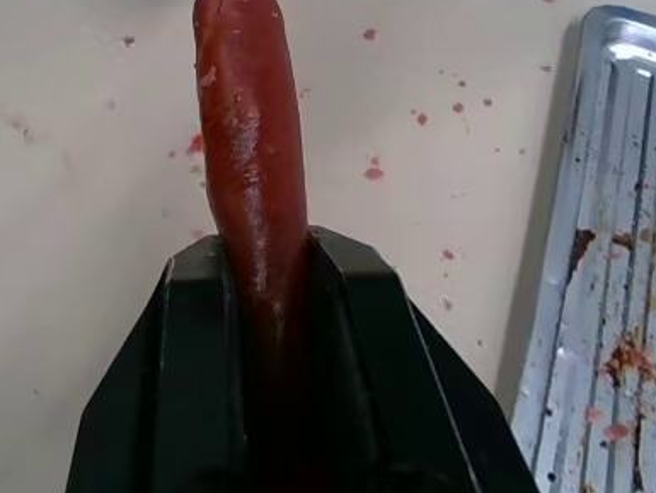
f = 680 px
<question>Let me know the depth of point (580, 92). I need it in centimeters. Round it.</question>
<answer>Depth: 23 centimetres.</answer>
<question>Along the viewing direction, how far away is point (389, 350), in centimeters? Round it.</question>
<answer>Its depth is about 7 centimetres.</answer>
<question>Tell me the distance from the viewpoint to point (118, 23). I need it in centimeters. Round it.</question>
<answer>Roughly 21 centimetres from the viewpoint.</answer>
